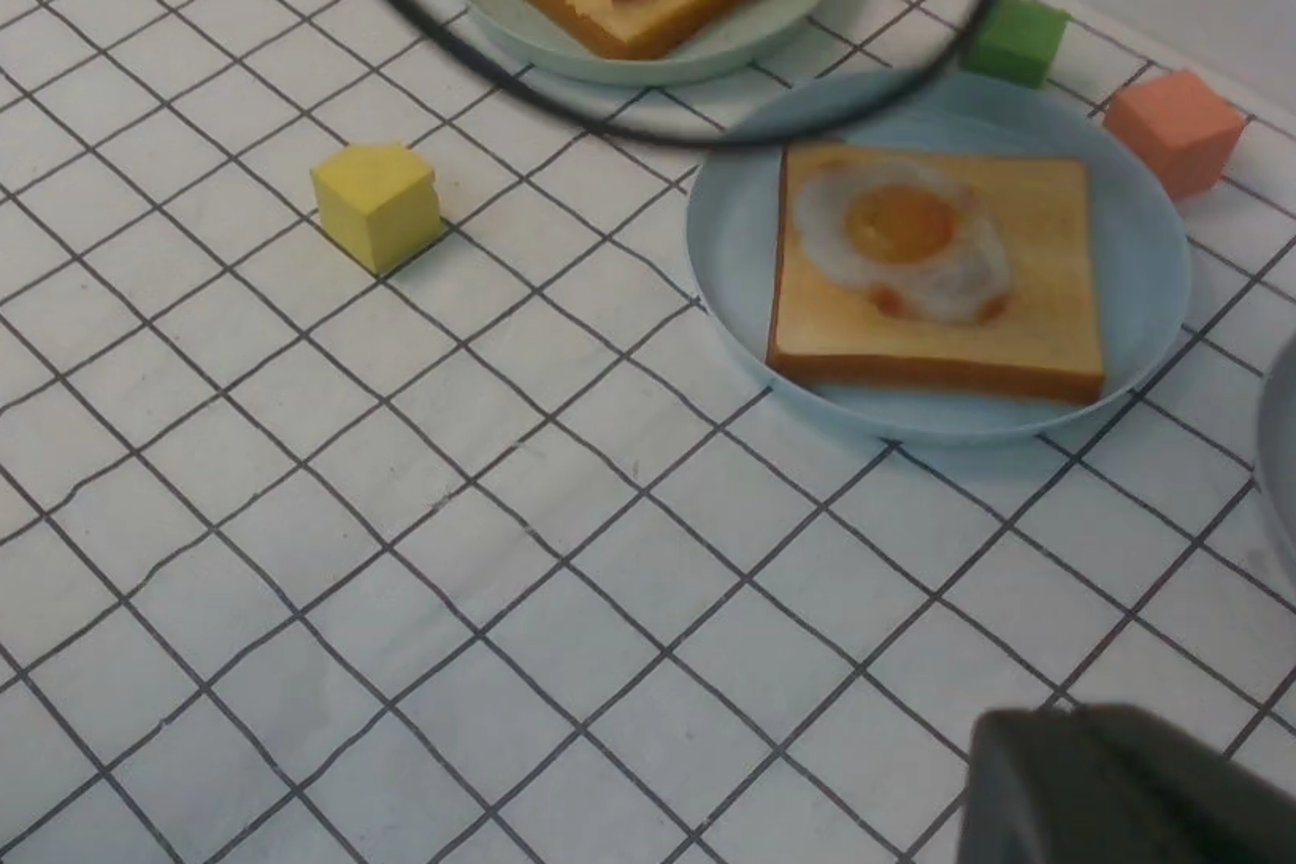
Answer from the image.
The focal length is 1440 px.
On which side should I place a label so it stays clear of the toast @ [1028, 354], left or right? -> Left
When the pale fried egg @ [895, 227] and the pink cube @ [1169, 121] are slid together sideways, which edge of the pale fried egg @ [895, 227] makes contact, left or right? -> Right
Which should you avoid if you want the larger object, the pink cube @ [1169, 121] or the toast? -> The pink cube
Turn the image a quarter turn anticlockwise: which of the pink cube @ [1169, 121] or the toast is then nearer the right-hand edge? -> The toast
